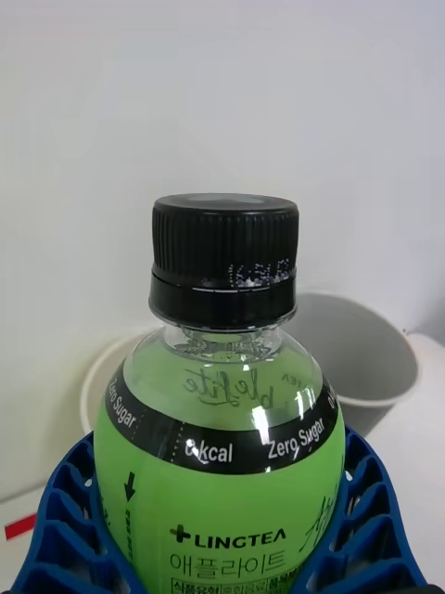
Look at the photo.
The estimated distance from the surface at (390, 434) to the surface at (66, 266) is 603 mm.
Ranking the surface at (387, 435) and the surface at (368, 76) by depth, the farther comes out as the surface at (387, 435).
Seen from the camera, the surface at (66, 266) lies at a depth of 324 mm.
